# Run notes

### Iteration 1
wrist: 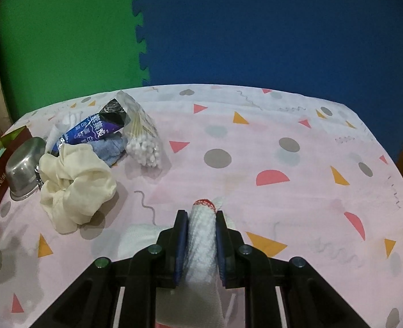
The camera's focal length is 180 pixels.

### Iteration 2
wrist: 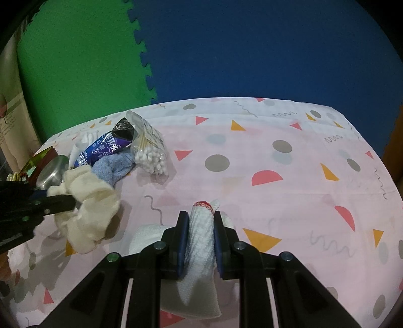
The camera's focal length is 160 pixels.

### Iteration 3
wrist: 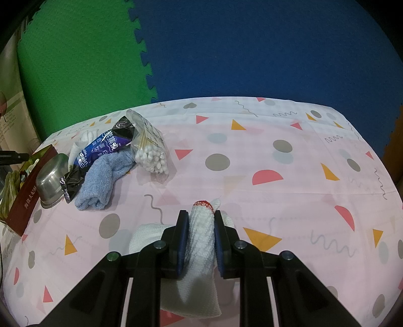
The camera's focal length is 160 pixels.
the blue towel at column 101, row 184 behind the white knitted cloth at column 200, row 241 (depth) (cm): 6.4
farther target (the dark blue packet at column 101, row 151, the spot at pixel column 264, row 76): spot at pixel column 264, row 76
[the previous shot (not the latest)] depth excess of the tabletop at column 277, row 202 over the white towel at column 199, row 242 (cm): 5.5
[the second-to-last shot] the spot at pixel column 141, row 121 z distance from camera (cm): 19.7
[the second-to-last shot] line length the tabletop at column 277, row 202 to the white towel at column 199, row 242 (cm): 9.9
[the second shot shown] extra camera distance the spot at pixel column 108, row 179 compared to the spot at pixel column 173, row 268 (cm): 9.9
